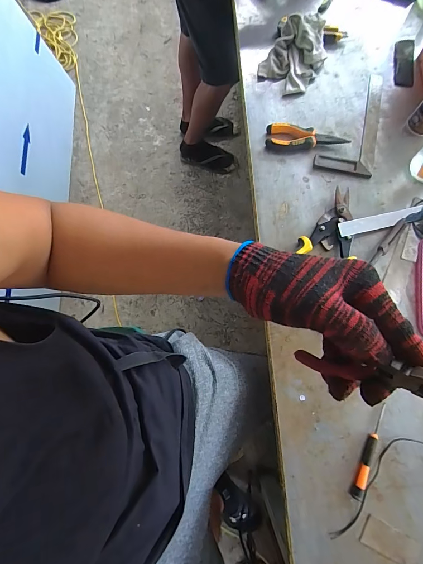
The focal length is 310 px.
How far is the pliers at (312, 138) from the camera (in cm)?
61.0
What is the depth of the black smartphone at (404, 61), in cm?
66.4
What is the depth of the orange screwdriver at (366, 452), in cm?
47.2
